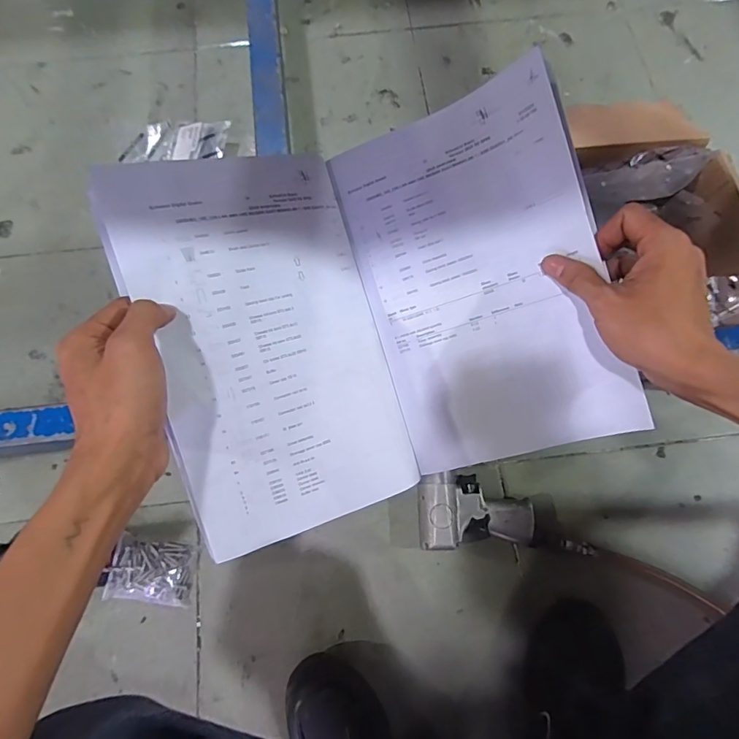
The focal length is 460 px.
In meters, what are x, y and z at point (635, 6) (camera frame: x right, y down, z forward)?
(0.487, -0.664, 0.833)

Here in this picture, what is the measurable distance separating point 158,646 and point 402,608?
11.71 inches

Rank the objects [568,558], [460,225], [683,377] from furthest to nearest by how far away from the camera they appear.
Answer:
1. [568,558]
2. [460,225]
3. [683,377]

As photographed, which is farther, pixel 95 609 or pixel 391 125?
pixel 391 125

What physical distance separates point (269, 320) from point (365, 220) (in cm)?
12.9

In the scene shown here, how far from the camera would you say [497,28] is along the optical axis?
32.80 inches

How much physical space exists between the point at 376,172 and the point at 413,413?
21.4 centimetres

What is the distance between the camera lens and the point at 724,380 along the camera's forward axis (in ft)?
0.88

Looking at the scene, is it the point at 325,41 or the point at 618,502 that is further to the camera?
the point at 325,41

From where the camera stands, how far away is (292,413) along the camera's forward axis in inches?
13.93

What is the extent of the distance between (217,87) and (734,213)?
2.612 ft

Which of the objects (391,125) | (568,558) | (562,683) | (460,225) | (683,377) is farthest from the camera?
(391,125)

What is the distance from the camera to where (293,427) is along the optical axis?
1.163ft

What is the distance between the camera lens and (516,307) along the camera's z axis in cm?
37.9

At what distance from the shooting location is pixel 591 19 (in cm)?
82.8

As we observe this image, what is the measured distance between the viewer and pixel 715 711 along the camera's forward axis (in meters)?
0.28

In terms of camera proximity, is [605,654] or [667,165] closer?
[605,654]

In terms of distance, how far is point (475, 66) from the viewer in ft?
2.63

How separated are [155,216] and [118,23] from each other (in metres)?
0.79

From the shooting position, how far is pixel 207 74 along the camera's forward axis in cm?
79.6

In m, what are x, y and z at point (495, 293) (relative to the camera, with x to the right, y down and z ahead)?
(0.106, -0.063, 0.383)

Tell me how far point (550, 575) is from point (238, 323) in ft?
1.60

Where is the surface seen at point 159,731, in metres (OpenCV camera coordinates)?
(-0.106, 0.182, 0.230)
